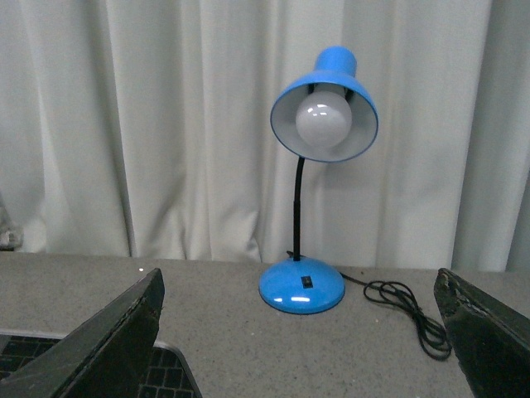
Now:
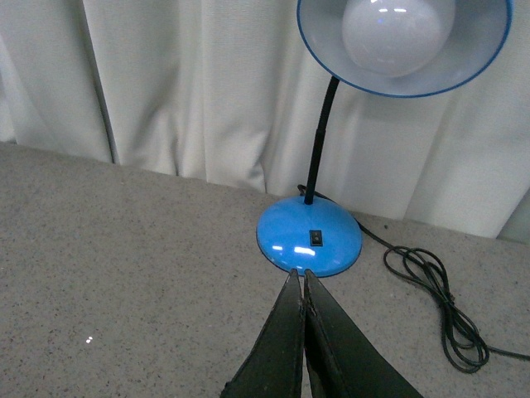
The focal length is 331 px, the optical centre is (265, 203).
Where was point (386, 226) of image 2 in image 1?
[362, 272]
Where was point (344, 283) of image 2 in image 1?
[336, 315]
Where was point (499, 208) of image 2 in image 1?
[443, 243]
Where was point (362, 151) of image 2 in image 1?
[330, 214]
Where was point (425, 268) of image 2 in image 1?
[397, 294]
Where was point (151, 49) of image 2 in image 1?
[167, 163]
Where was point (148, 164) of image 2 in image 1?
[161, 254]
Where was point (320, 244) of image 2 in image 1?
[310, 285]
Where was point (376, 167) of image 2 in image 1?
[343, 226]
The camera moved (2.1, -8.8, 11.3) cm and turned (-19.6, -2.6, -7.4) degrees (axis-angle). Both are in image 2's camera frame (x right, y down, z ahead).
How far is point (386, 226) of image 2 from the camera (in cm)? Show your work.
Match in image 1: (362, 272)
Lens distortion: small
Without the rotation = (362, 272) rotated by (19.6, 2.6, 7.4) degrees = (374, 171)
Parallax in y = 171 − 226 = -55 px
Pixels from centre = 171 − 203 = -32 px
Depth = (focal length × move down − pixels from centre × move ahead) ÷ parallax = (331 × (-8.8) − (-32) × 11.3) ÷ (-55) = (-2912.8 − (-361.6)) ÷ (-55) = -2551.2 ÷ (-55) = 46.4 cm
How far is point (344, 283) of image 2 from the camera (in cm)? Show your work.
Match in image 1: (336, 315)
Lens distortion: small
Without the rotation = (336, 315) rotated by (19.6, 2.6, 7.4) degrees = (340, 207)
Parallax in y = 207 − 283 = -76 px
Pixels from centre = 207 − 203 = 4 px
Depth = (focal length × move down − pixels from centre × move ahead) ÷ parallax = (331 × (-8.8) − 4 × 11.3) ÷ (-76) = (-2912.8 − 45.2) ÷ (-76) = -2958 ÷ (-76) = 38.9 cm
